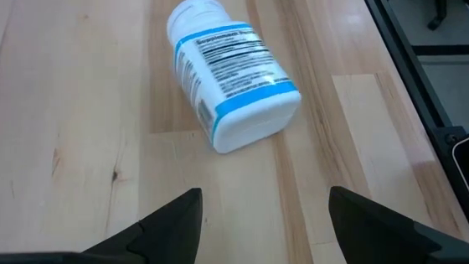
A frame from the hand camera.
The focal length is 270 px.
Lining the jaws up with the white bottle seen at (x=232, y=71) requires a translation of fifteen millimetres left and forty-seven millimetres up.
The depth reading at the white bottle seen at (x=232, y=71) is one hundred thirty-three millimetres.
